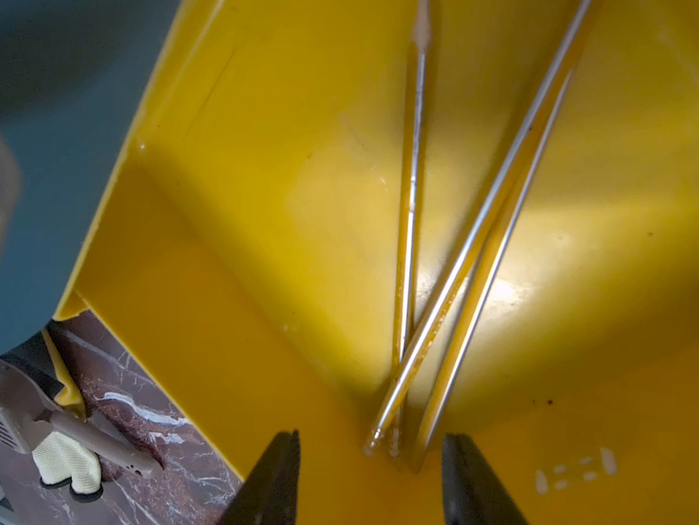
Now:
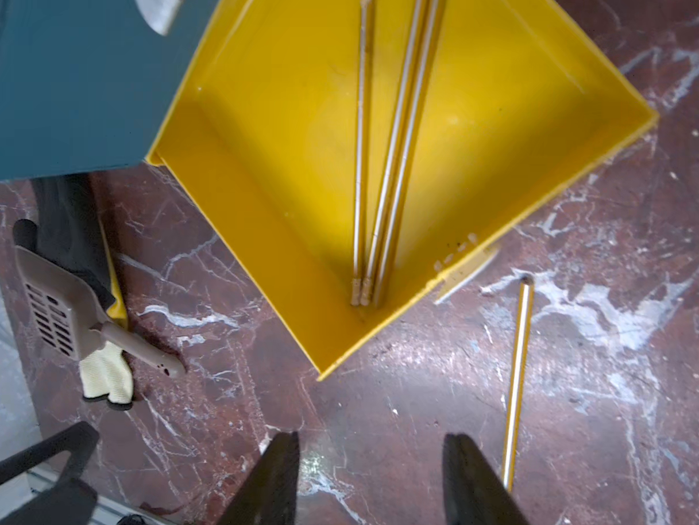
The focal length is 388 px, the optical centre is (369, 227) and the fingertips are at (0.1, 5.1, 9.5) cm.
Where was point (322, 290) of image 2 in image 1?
[339, 425]
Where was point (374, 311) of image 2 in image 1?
[412, 476]
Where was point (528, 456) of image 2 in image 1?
out of view
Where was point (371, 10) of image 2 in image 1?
[430, 55]
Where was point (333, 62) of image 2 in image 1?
[357, 129]
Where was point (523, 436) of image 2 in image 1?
out of view
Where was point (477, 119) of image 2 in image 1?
[605, 243]
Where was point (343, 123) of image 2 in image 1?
[373, 220]
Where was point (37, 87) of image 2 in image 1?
out of view
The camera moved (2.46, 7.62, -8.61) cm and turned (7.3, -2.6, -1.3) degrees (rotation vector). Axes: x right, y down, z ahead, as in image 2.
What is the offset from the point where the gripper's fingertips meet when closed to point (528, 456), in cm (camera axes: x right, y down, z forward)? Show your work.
In image 1: out of view, so can't triangulate
Estimated depth ≈ 23.7 cm
Right of the camera ≈ 9.7 cm
Down from the camera ≈ 13.1 cm
Offset = (right, down, depth) − fingertips = (9.7, 13.1, 23.7) − (0.1, 5.1, 9.5) = (9.6, 8.0, 14.2) cm
Would closing now pinch that exact spot? no
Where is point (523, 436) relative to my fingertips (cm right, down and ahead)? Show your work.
In image 1: out of view, so can't triangulate
Estimated depth ≈ 23.6 cm
Right of the camera ≈ 9.4 cm
Down from the camera ≈ 11.9 cm
Offset = (right, down, depth) − fingertips = (9.4, 11.9, 23.6) − (0.1, 5.1, 9.5) = (9.3, 6.8, 14.1) cm
Would closing now pinch that exact spot? no
